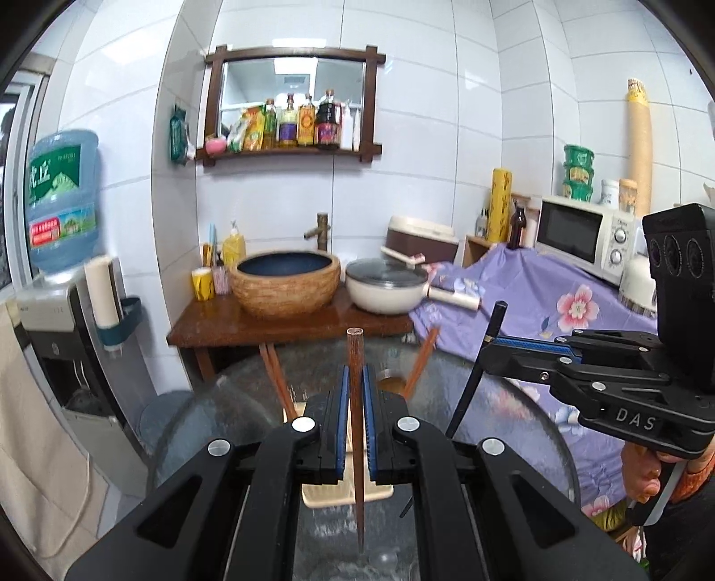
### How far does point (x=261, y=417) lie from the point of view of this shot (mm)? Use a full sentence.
The distance from the camera to point (x=261, y=417) comes out to 472 millimeters.

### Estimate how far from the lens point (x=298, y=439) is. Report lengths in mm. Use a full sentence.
Along the camera's viewing axis, point (x=298, y=439) is 73 millimeters out.

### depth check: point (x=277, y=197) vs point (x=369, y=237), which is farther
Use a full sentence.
Depth comparison of point (x=277, y=197) and point (x=369, y=237): the farther is point (x=369, y=237).

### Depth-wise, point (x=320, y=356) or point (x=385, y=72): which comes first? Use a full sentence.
Of point (x=320, y=356) and point (x=385, y=72), nearest the camera position is point (x=320, y=356).

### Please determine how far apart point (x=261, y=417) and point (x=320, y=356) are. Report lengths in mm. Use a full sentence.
The actual distance between point (x=261, y=417) and point (x=320, y=356) is close to 244 millimeters.

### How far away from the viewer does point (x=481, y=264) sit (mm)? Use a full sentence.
Point (x=481, y=264) sits 1108 millimeters from the camera.

